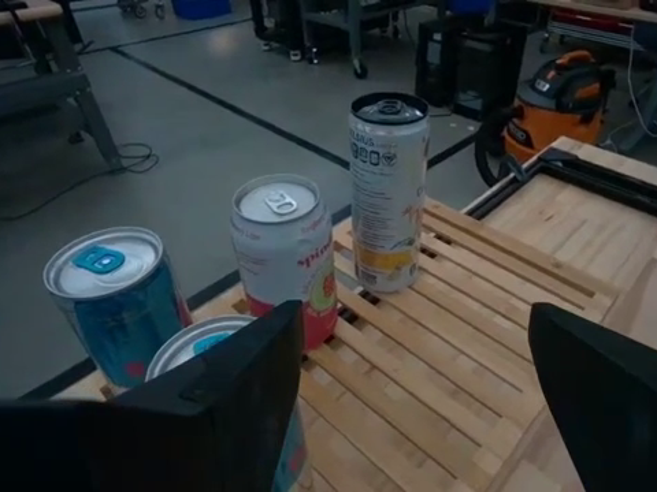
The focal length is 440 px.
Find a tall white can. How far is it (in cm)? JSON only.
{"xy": [389, 125], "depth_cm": 28.6}
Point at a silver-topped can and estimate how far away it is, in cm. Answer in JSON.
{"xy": [200, 336], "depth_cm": 17.9}
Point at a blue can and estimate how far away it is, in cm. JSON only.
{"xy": [108, 279], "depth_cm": 20.2}
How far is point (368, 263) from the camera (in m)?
0.363
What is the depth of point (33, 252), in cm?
194.1
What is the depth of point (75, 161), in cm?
255.1
